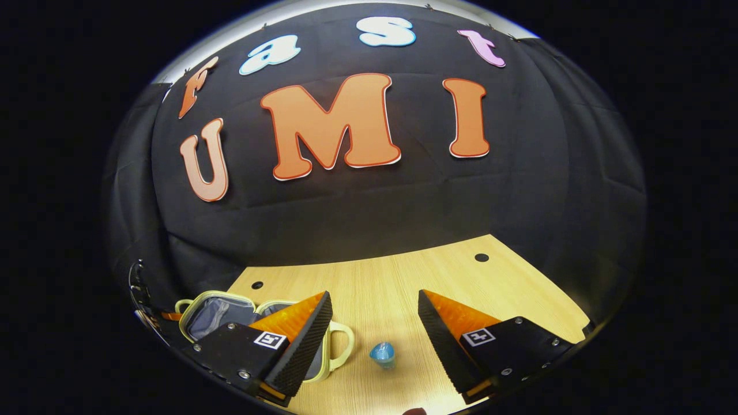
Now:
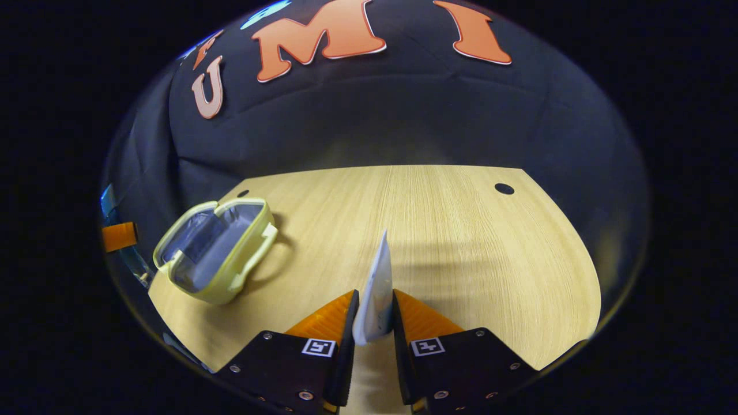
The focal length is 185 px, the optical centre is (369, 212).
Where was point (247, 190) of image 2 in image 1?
[259, 281]
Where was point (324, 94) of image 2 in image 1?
[340, 201]
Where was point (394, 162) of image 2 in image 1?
[395, 252]
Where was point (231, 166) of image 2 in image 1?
[234, 255]
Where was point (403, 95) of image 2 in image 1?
[406, 202]
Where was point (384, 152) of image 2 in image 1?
[388, 246]
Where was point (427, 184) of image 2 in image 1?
[428, 268]
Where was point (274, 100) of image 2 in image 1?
[288, 201]
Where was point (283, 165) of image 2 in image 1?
[293, 258]
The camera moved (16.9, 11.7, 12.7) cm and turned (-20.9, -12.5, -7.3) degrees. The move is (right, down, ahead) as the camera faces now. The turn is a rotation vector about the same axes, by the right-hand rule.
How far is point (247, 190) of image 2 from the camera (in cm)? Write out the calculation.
Same point in image 1: (259, 281)
Lens distortion: too large to triangulate
Depth ~ 63.5 cm
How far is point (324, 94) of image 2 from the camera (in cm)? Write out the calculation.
Same point in image 1: (340, 201)
Lens distortion: too large to triangulate
Depth ~ 38.6 cm
